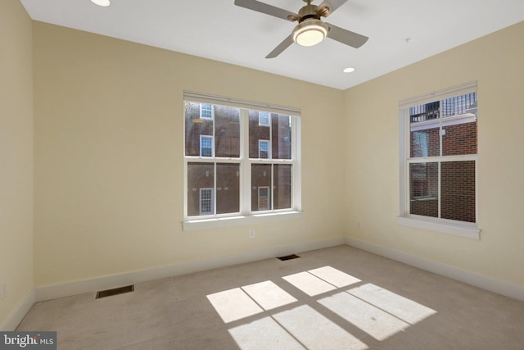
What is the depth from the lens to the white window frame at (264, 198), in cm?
387.0
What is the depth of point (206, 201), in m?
3.412
